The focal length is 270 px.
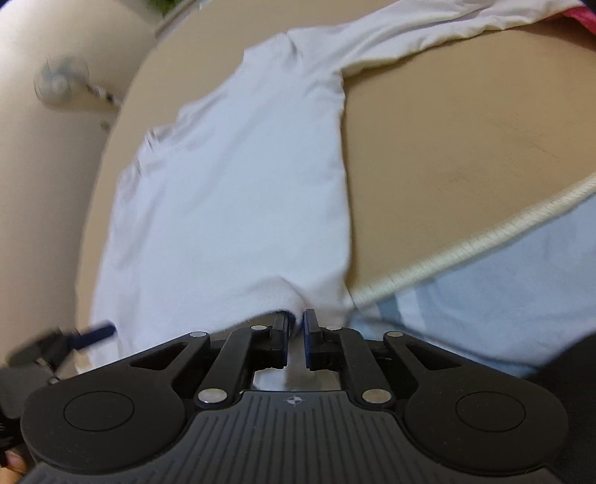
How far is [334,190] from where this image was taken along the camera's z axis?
0.823ft

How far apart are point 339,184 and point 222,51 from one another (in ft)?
1.705

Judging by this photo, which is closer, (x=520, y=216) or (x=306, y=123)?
(x=520, y=216)

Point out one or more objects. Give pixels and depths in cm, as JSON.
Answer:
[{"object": "tan bed", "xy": [466, 149], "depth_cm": 19.8}]

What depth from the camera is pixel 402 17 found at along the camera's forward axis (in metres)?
0.252

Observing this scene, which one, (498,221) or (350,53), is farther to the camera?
(350,53)

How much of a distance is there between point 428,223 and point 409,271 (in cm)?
4.2

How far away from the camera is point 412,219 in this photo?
0.212 meters

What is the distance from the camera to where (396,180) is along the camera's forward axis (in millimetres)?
228

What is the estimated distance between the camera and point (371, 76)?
0.890 feet

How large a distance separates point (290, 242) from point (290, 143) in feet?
0.380

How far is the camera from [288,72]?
1.077ft

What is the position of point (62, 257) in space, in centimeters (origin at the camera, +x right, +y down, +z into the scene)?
(-151.1, 7.9, 138.8)

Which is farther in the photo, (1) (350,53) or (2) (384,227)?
(1) (350,53)

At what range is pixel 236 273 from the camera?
0.938 ft

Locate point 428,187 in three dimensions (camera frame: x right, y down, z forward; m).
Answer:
(0.117, -0.049, 0.211)

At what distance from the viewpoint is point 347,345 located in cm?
8.3

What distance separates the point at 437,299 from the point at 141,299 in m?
0.400
